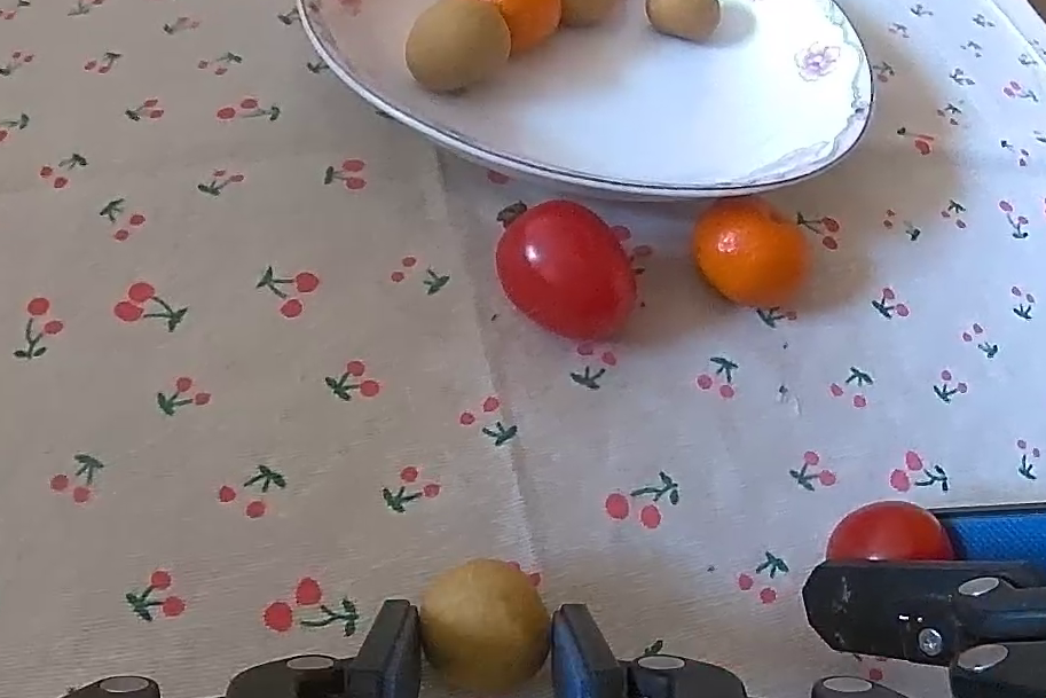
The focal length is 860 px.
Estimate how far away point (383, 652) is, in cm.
12.3
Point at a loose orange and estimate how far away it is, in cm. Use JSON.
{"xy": [747, 250], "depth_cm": 21.0}
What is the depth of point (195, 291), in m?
0.206
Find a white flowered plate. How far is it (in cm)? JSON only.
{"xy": [676, 135], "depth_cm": 25.0}
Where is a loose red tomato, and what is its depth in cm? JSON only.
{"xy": [565, 268], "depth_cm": 19.8}
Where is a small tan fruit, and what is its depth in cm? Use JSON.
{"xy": [484, 626], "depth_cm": 14.5}
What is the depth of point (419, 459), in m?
0.194
